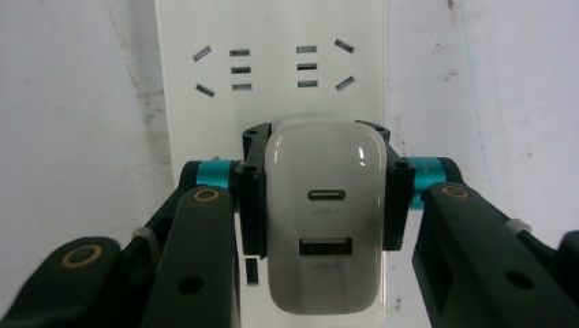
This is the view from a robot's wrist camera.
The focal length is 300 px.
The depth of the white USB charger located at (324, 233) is 3.4 inches.
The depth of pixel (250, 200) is 3.3 inches.
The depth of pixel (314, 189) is 3.3 inches.
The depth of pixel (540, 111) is 5.6 inches.
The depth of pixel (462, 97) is 5.6 inches.
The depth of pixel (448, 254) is 2.5 inches.
